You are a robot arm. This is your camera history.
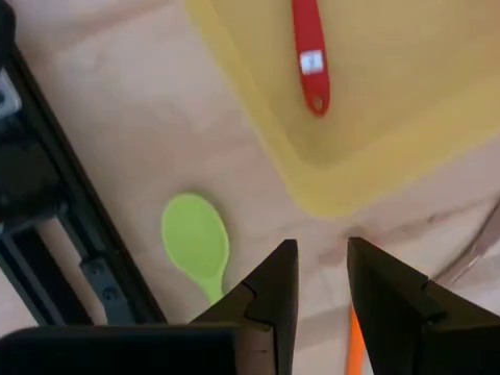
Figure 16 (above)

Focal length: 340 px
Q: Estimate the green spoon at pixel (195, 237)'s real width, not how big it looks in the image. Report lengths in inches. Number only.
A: 2.4
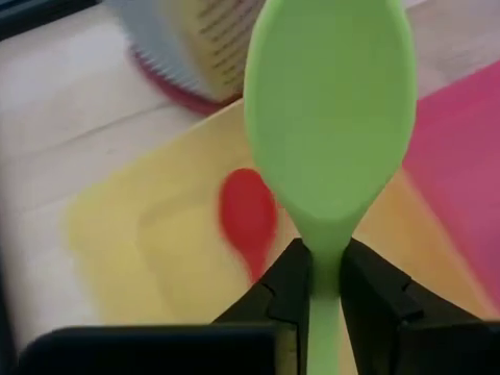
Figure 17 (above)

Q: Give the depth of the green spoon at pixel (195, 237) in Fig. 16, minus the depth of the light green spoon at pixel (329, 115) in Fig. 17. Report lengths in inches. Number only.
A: 6.1
